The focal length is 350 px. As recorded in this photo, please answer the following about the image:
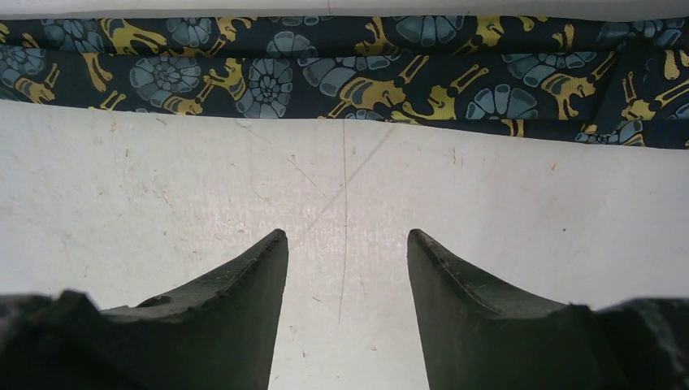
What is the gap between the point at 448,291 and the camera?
0.087 meters

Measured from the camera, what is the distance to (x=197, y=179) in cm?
23.9

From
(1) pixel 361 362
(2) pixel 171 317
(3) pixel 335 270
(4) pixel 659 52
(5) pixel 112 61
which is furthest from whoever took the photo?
(1) pixel 361 362

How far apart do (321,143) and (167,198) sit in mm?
120

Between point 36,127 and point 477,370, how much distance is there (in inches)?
11.97

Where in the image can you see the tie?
(342, 69)

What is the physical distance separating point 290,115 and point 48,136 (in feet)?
0.587

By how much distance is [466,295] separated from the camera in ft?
0.261

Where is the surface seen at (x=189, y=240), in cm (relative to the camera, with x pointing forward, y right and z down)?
(25.8, -11.7, 3.3)

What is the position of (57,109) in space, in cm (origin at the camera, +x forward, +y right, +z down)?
(23.1, -19.4, -5.8)

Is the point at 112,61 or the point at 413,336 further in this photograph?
the point at 413,336

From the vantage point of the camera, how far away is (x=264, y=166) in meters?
0.229

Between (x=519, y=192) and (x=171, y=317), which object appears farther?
(x=519, y=192)

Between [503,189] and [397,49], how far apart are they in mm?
106

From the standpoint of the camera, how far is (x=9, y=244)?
0.917ft

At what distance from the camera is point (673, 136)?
0.187m

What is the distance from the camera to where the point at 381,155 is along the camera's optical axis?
21.8 centimetres

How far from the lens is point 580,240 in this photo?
8.79 inches
